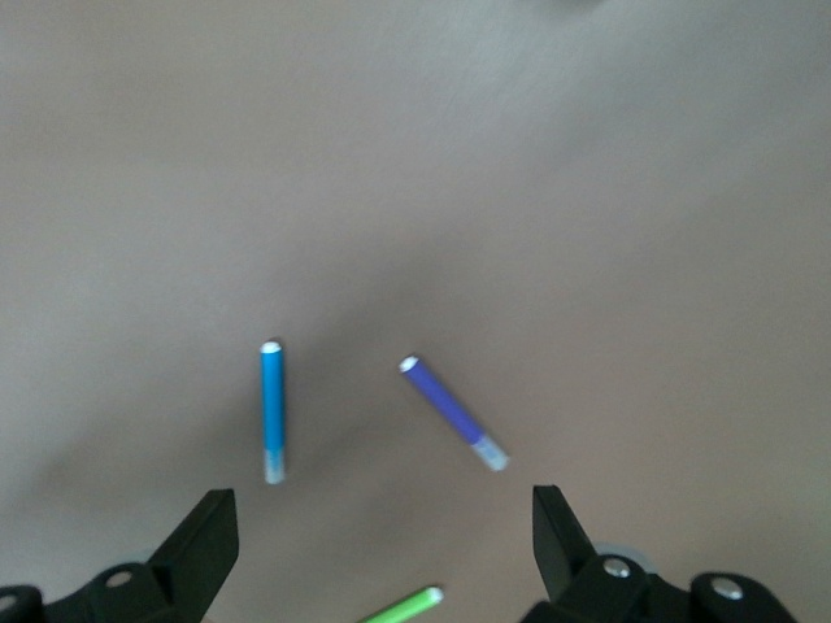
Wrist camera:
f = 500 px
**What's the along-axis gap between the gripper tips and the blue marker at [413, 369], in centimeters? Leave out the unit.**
25.3

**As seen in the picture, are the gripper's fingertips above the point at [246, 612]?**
Yes

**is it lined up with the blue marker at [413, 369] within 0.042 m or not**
Yes

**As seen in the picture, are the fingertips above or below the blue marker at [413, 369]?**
Below

